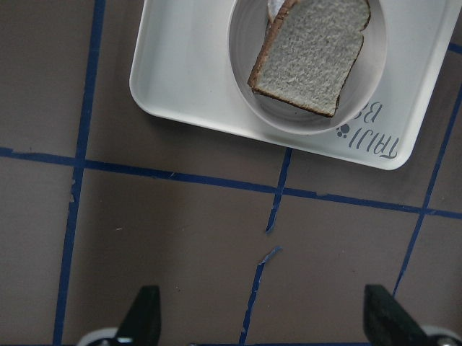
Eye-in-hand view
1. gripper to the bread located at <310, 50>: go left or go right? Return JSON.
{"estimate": "right"}
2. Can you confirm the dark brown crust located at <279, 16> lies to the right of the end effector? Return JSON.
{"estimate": true}
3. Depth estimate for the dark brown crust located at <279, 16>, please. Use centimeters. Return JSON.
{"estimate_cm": 33.7}
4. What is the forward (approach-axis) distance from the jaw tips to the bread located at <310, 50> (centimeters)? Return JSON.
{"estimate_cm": 21.8}
